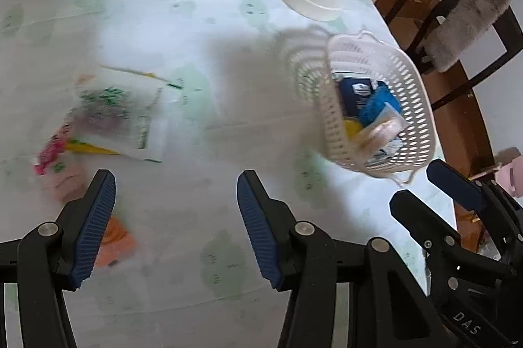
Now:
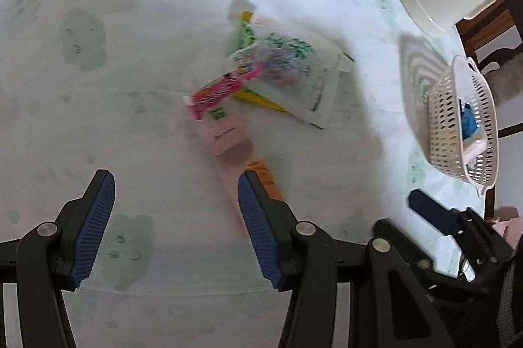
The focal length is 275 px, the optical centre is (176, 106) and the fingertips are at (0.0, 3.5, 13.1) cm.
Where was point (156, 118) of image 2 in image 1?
[20, 177]
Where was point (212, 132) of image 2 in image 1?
[53, 183]
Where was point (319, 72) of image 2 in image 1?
[140, 111]
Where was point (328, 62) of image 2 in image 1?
[145, 100]
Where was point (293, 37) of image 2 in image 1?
[105, 88]
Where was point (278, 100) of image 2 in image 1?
[108, 146]
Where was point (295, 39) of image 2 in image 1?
[106, 90]
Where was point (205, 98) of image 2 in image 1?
[43, 157]
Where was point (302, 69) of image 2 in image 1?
[117, 115]
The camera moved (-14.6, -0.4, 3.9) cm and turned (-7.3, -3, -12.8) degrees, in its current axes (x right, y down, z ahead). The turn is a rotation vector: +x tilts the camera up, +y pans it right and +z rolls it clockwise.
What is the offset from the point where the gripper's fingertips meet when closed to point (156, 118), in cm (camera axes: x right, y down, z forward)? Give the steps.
Match in image 1: (20, 177)
Lens distortion: too large to triangulate
Estimated depth ≈ 22.7 cm
Right of the camera = (x - centre x) * depth / focal length = (156 - 176) * 22.7 / 275 = -1.7 cm
Down from the camera = (y - centre y) * depth / focal length = (118 - 106) * 22.7 / 275 = 1.0 cm
Offset = (right, down, depth) - fingertips = (-1.7, 1.0, 22.7) - (0.0, 3.5, 13.1) = (-1.7, -2.5, 9.6) cm
Between the fingers? no
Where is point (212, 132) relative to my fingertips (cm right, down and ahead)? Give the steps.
Match in image 1: (53, 183)
Lens distortion: too large to triangulate
Estimated depth ≈ 21.9 cm
Right of the camera = (x - centre x) * depth / focal length = (212 - 176) * 21.9 / 275 = 2.9 cm
Down from the camera = (y - centre y) * depth / focal length = (132 - 106) * 21.9 / 275 = 2.1 cm
Offset = (right, down, depth) - fingertips = (2.9, 2.1, 21.9) - (0.0, 3.5, 13.1) = (2.9, -1.4, 8.8) cm
Between the fingers? no
